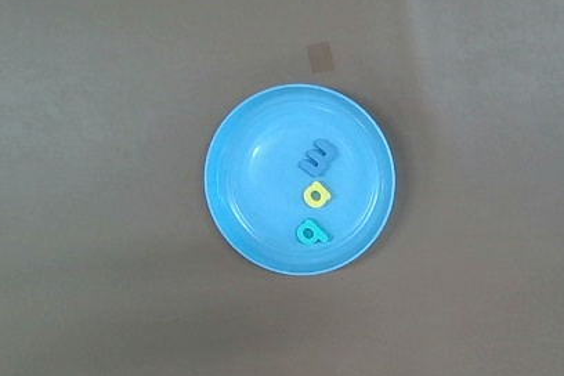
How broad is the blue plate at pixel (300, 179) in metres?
0.197 m

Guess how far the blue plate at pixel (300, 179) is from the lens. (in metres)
0.575 m

